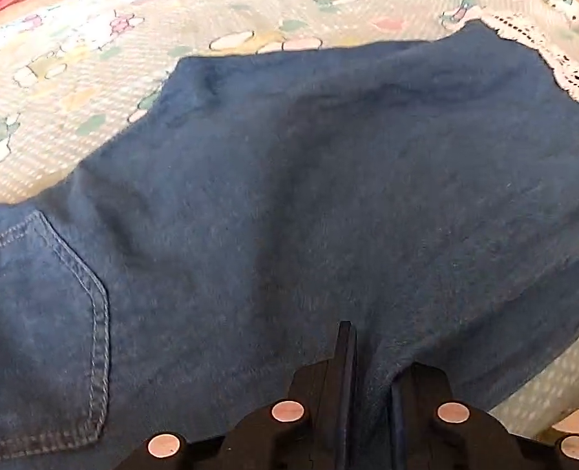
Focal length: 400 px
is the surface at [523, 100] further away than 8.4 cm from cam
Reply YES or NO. YES
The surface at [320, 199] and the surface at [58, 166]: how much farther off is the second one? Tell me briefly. The surface at [58, 166] is 4.7 cm farther back.
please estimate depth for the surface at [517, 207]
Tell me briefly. I'd estimate 15.4 cm.
